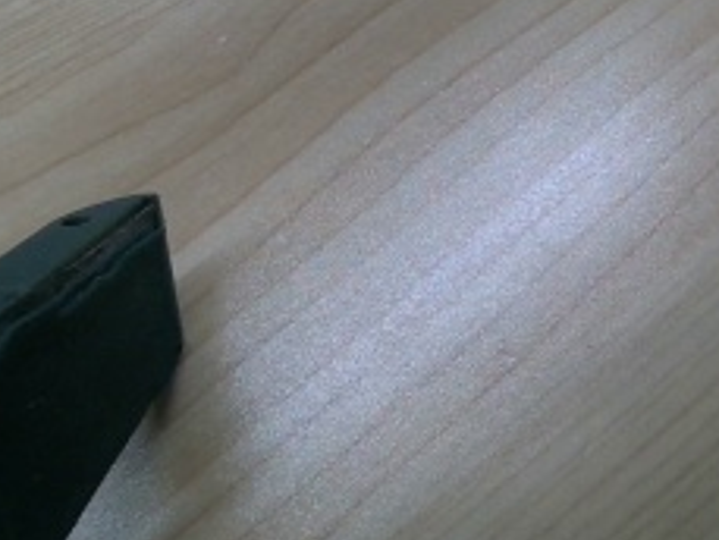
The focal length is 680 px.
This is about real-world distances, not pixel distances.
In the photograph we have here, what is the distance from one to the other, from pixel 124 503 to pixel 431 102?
7.3 cm

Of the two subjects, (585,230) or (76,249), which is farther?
(585,230)

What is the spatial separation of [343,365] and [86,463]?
36mm

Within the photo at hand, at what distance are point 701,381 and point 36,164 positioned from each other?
106mm

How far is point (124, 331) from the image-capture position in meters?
0.078

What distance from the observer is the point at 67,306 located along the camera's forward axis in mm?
68

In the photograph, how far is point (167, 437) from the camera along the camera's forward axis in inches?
3.86

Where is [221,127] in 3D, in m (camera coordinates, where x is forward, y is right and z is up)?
(0.114, -0.022, 0.023)

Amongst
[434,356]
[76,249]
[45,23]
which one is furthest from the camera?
[45,23]

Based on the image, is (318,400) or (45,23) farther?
(45,23)

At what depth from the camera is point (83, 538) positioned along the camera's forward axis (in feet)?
0.312

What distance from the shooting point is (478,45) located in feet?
0.372

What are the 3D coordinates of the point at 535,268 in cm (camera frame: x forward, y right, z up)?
(9.9, 2.6, 0.0)

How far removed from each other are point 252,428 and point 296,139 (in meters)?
0.045

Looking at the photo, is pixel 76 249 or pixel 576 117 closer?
pixel 76 249

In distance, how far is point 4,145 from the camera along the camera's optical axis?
0.117 m

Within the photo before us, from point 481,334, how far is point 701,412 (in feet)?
0.106

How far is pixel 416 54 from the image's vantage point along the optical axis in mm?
114

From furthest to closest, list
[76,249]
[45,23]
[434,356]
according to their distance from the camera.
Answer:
1. [45,23]
2. [434,356]
3. [76,249]

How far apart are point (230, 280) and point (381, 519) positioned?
4.0 centimetres

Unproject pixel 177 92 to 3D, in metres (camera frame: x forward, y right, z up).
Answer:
(0.117, -0.029, 0.029)

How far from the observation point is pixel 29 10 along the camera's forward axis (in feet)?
0.413

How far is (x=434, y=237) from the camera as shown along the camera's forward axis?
0.103 m
